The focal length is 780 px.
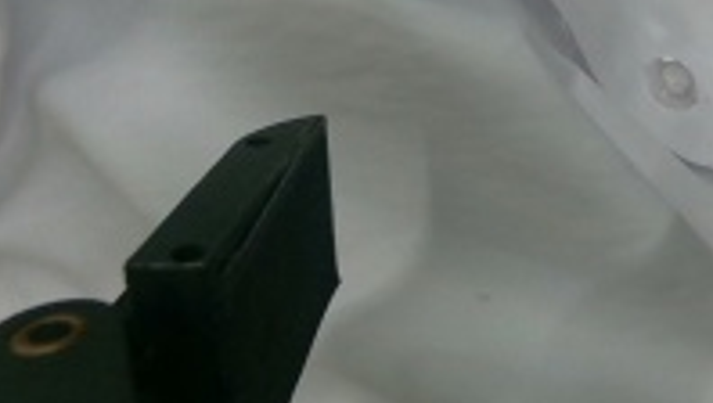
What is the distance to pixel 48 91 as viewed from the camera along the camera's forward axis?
17.5 centimetres

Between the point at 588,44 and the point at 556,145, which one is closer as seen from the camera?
the point at 556,145

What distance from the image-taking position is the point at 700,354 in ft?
0.38

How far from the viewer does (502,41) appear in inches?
5.41

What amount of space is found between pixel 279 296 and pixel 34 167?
0.11 m

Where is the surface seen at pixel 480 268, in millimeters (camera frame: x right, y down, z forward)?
(22, 12, 136)

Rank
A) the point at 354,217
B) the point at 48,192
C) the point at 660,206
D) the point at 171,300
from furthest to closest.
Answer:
the point at 48,192 → the point at 354,217 → the point at 660,206 → the point at 171,300

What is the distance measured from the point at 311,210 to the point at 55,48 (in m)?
0.11

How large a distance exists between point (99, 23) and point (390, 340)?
98 mm

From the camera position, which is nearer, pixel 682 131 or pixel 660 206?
pixel 660 206

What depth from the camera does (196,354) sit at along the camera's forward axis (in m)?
0.07

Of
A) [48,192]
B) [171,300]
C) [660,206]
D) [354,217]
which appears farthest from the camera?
[48,192]

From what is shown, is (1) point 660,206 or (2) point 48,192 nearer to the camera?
(1) point 660,206

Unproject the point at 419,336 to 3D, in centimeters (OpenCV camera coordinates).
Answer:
(1.1, 2.1, 12.9)

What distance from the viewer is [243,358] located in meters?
0.08

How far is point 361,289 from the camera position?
138 millimetres

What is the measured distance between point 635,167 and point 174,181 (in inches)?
3.29

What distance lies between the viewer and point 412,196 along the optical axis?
0.14 metres

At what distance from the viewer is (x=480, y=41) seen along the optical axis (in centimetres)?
13.8

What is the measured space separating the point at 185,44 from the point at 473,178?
6.8 centimetres

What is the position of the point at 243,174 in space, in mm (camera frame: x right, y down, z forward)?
(-12, -3, 87)

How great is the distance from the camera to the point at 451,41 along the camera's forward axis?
5.48 inches
